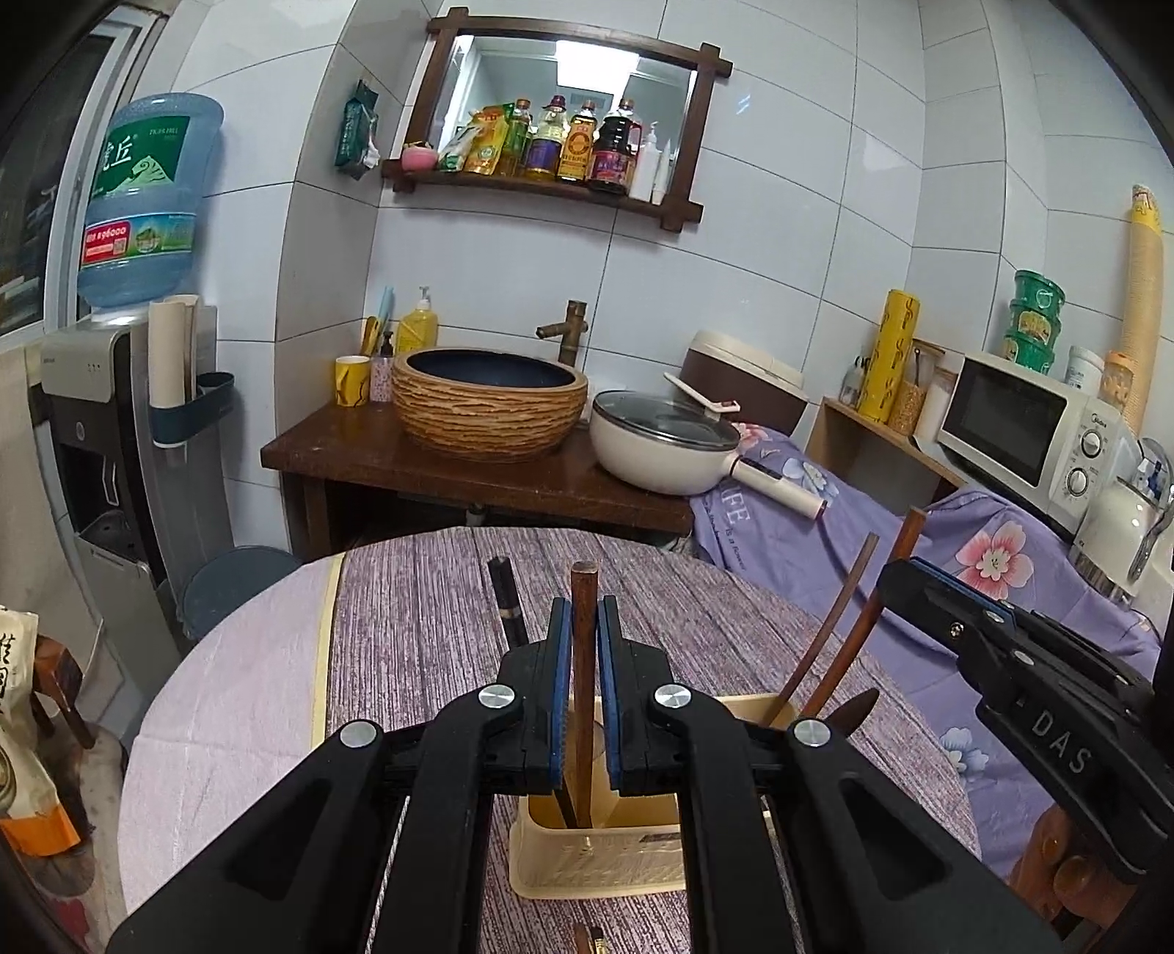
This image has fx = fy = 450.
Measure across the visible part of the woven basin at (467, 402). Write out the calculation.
Actual size ~ 33.8 cm
Edges: (392, 394), (578, 417)
Apparent size = sqrt((578 - 392)**2 + (417 - 394)**2) = 187 px
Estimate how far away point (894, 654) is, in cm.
57.5
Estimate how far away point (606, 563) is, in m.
0.573
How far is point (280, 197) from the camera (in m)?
0.520
